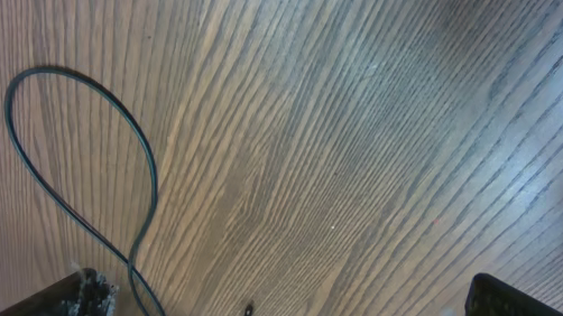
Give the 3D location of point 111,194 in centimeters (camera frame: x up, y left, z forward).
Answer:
(-3.3, 15.4, 33.4)

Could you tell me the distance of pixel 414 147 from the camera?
0.741 feet

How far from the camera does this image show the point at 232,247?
0.321 meters

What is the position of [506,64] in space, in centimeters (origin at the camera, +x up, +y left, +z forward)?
(4.9, -11.9, 18.7)

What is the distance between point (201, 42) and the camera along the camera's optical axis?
0.766 ft

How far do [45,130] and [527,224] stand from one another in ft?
1.243

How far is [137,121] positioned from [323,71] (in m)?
0.152

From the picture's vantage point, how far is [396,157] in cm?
23.2

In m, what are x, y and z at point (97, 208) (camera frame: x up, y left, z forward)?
(-0.049, 0.176, 0.351)

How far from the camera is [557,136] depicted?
19.7 cm

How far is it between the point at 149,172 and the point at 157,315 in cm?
20.3

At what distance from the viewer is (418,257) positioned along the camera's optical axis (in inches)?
10.49

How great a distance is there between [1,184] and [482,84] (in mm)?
442

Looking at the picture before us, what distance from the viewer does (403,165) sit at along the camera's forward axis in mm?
234

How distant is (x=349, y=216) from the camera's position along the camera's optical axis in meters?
0.267

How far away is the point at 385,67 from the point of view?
8.16 inches

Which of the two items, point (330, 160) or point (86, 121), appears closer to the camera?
point (330, 160)

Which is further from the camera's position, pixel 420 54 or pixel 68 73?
pixel 68 73

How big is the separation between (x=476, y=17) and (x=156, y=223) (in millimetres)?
294

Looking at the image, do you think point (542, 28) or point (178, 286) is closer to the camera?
point (542, 28)

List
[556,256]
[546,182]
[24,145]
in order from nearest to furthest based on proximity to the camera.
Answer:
[546,182] → [556,256] → [24,145]

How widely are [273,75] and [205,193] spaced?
0.392 feet

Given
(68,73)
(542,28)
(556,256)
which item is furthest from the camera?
(68,73)
